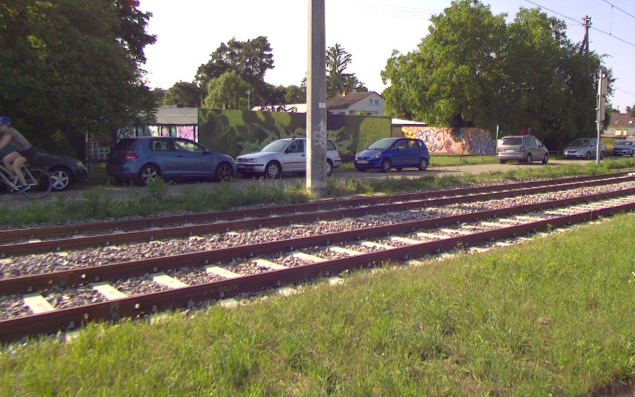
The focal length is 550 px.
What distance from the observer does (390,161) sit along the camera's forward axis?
77.5 feet

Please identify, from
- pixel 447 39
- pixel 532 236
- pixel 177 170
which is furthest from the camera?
pixel 447 39

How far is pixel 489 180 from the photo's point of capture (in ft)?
60.4

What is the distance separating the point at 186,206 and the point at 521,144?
24261 millimetres

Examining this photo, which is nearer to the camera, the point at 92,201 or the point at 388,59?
the point at 92,201

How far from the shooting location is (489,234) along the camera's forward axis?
817cm

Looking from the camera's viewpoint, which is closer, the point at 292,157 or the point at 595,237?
the point at 595,237

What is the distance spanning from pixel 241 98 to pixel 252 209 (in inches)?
2572

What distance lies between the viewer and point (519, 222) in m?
10.3

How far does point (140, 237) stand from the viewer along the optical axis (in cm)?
817

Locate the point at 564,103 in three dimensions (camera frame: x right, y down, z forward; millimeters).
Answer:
(20766, -7650, 45181)

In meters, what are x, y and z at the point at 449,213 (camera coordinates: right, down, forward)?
(2.72, 0.29, 11.30)

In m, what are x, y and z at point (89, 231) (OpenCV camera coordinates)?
(-3.74, 0.50, 9.14)

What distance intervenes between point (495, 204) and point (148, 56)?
25.3m

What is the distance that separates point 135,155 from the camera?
52.2 ft

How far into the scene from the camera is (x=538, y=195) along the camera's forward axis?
1444cm

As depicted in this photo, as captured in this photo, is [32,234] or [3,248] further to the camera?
[32,234]

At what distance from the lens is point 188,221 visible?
1019 centimetres

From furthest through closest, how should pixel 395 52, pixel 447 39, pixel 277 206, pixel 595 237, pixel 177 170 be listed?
pixel 395 52 > pixel 447 39 > pixel 177 170 > pixel 277 206 > pixel 595 237

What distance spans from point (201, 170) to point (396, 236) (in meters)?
9.97

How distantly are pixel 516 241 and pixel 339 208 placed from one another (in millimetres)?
4935

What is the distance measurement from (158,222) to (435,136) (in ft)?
152

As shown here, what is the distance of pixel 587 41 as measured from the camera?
152 ft
